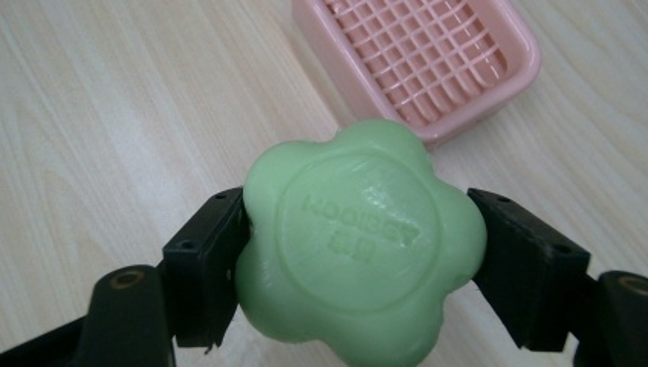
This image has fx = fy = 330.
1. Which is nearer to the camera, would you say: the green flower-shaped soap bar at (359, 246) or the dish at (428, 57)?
green flower-shaped soap bar
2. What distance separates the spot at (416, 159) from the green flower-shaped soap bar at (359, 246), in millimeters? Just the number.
24
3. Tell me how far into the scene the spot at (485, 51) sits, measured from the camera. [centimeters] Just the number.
17.3
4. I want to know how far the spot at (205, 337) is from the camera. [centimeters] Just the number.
6.9
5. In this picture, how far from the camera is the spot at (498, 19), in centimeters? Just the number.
16.3
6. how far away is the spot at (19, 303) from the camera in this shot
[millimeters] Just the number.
174
